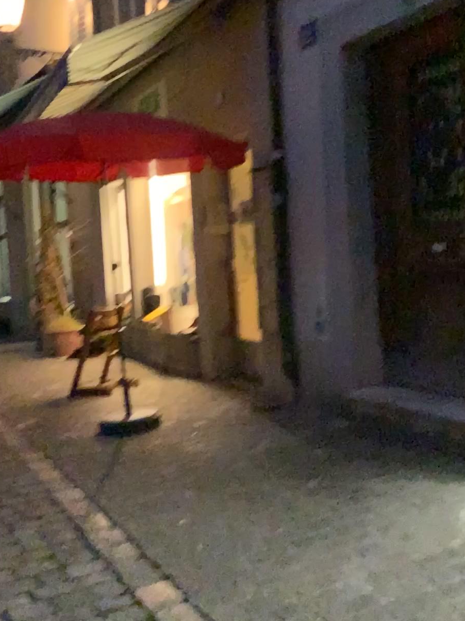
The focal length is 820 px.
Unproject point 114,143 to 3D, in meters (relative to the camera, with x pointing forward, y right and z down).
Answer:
(4.81, -0.70, -0.98)

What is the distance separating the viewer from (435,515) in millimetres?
3424

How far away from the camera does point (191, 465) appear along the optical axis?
4.49m

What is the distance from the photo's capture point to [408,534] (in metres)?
3.27

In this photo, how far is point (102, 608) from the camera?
2949 mm

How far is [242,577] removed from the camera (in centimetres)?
308

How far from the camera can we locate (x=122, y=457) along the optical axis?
188 inches

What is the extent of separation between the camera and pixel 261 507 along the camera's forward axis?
374 centimetres

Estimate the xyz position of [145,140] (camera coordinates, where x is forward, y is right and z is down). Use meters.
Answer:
(4.82, -0.52, -1.01)

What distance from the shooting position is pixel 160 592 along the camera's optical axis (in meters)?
3.04

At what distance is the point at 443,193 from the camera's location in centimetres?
474
